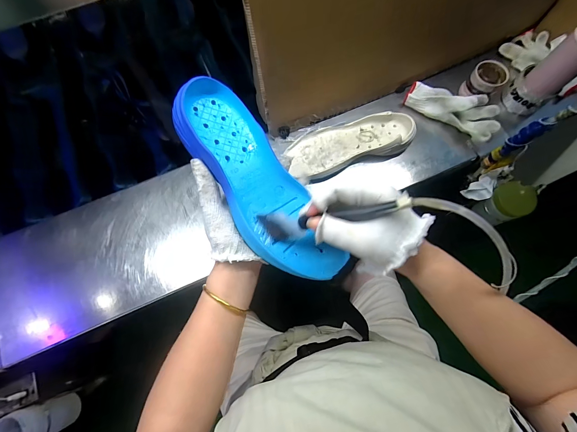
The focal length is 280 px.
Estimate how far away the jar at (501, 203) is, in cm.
63.1
